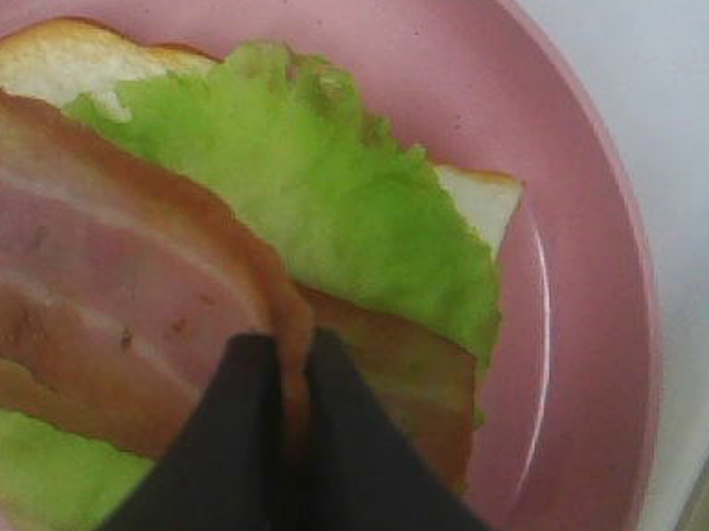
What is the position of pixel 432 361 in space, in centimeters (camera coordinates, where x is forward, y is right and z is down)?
(20.6, 1.7, 2.0)

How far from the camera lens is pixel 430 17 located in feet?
0.742

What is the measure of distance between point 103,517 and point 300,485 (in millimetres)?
97

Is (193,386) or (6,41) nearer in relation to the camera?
(193,386)

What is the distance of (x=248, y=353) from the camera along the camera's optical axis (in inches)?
4.33

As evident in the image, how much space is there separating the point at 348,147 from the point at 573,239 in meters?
0.066

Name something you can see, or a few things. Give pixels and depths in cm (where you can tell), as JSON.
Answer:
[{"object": "pink plate", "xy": [577, 307], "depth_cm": 23.6}, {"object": "half-built sandwich", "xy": [43, 59], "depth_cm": 18.6}, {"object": "bacon strip", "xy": [63, 245]}]

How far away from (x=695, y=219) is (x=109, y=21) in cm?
17.0

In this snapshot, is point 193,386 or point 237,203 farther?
point 237,203

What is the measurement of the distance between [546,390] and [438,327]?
47 mm

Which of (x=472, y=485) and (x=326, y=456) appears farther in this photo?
(x=472, y=485)

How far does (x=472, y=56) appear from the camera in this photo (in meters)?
0.228

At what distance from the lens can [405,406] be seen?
203 mm

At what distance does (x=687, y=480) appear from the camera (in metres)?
0.268

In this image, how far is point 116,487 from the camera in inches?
7.37

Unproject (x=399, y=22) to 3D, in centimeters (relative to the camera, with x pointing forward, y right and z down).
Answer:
(22.9, 1.2, -6.1)

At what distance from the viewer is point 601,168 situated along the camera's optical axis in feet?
0.732

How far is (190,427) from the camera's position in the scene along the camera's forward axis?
0.093 metres
